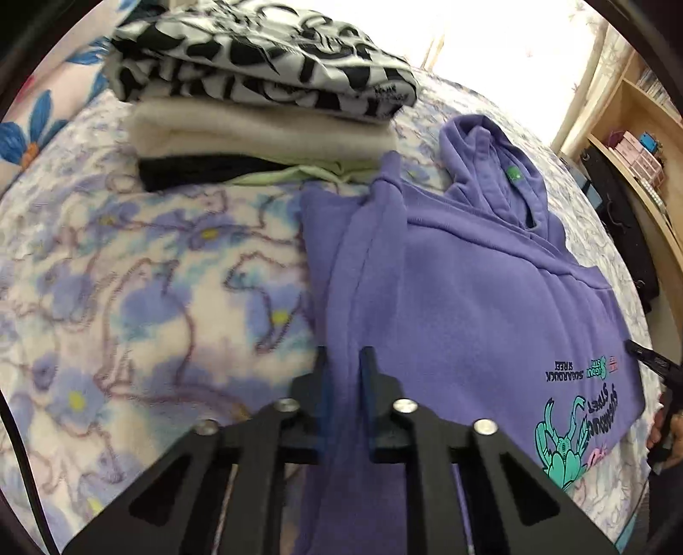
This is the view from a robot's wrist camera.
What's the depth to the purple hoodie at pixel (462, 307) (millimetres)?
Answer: 160 mm from the camera.
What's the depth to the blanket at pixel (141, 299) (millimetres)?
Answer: 138 mm from the camera.
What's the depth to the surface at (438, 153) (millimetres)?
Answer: 335 mm from the camera.
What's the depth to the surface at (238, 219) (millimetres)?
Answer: 195 mm from the camera.
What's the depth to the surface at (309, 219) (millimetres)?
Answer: 182 mm from the camera.
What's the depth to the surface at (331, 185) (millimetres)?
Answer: 245 mm from the camera.
